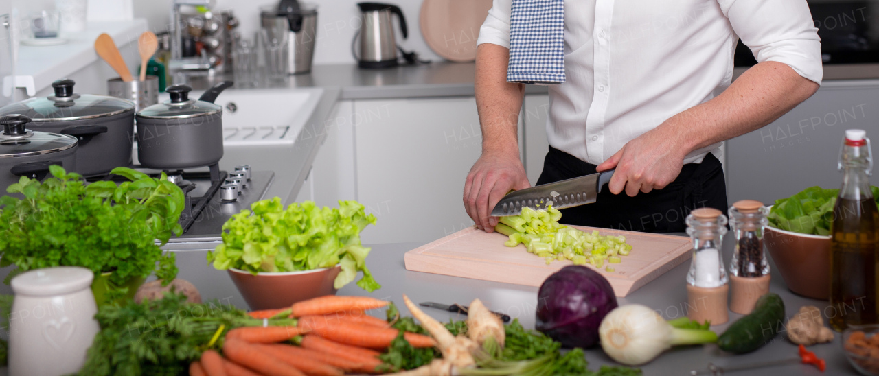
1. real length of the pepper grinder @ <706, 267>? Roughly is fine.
~17 centimetres
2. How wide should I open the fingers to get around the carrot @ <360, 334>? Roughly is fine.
~3 centimetres
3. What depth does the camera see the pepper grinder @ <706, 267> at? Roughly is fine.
~164 centimetres
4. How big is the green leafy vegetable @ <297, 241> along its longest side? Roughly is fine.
~23 centimetres
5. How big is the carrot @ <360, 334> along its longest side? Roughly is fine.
~18 centimetres
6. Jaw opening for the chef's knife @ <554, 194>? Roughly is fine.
~5 centimetres
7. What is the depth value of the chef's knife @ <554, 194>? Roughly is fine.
~209 centimetres
